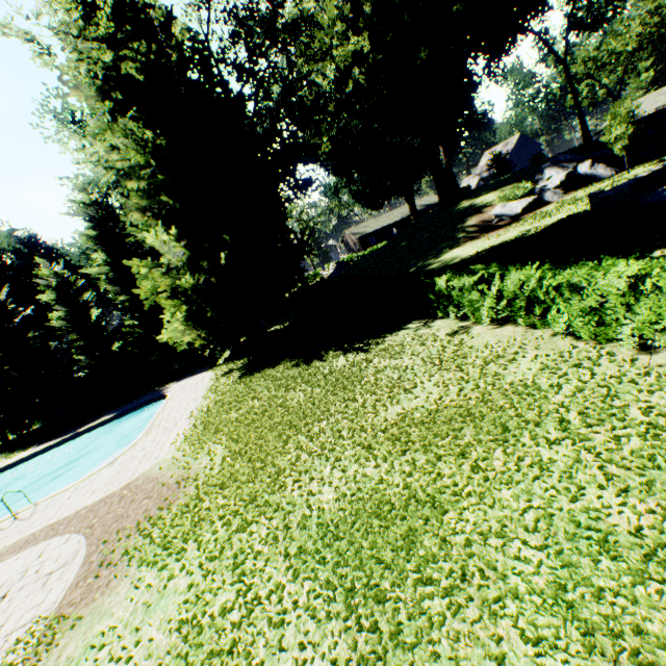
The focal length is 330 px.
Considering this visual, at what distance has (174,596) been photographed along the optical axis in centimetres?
564

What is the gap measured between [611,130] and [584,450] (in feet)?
93.0

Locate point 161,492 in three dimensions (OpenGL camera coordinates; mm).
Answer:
(-4755, -4437, -9250)

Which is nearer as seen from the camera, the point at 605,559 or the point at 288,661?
the point at 605,559

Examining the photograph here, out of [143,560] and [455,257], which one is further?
[455,257]

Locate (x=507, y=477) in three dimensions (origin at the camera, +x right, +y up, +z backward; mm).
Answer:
(2732, -2259, -5219)

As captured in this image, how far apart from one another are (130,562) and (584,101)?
87789 mm

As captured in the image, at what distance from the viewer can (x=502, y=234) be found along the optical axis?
21375 millimetres

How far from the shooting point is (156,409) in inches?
873

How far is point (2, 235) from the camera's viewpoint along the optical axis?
42.9 meters

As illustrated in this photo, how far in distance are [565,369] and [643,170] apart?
2618 cm

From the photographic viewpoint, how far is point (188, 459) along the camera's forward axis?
10.6 m

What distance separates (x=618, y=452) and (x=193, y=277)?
63.5ft

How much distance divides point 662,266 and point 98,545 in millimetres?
13159

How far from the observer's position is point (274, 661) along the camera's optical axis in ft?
13.4

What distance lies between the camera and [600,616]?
3260mm

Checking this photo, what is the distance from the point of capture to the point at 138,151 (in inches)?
612

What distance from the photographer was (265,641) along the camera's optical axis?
430cm

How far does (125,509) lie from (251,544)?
17.9 feet

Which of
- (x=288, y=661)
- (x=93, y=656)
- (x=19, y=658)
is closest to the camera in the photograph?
(x=288, y=661)

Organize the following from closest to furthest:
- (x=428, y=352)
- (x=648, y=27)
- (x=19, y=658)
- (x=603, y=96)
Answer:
(x=19, y=658), (x=428, y=352), (x=648, y=27), (x=603, y=96)

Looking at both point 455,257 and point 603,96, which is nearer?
point 455,257

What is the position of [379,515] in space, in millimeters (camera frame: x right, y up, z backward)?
(753, -2969, -5414)
